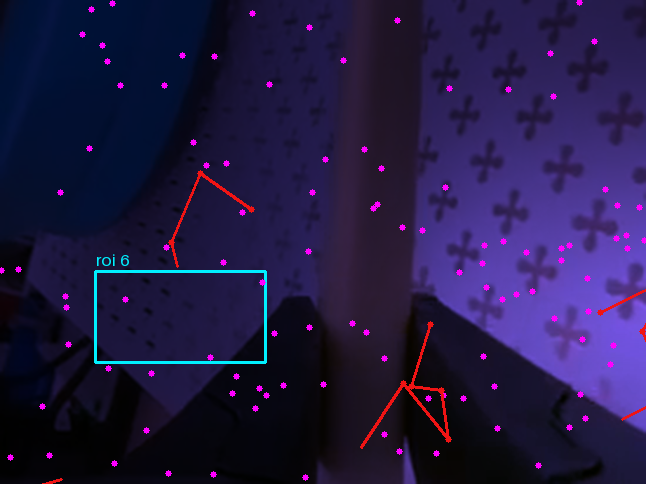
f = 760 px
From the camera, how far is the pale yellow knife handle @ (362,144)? 3.9 in
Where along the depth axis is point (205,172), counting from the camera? 8.4 in
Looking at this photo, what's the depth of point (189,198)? 8.6 in
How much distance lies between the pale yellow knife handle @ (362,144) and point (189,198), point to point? 5.0 in
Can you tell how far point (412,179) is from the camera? 4.0 in
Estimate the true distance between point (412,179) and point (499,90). 1.5 in
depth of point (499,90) 5.1 in
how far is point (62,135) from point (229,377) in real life 5.1 in
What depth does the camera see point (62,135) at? 7.4 in
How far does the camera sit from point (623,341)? 4.1 in
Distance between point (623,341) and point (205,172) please 5.4 in
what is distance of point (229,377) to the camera 3.1 in
